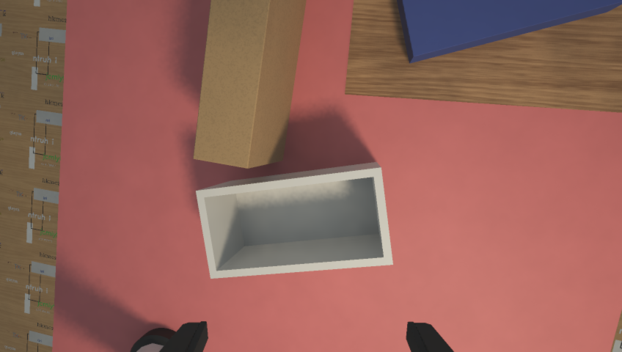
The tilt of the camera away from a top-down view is 11°.
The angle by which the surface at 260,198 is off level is 0°.
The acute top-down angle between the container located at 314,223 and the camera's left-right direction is 8°.
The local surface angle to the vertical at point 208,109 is 90°.
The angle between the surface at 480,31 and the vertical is 90°.
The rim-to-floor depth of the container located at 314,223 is 8.3 cm.
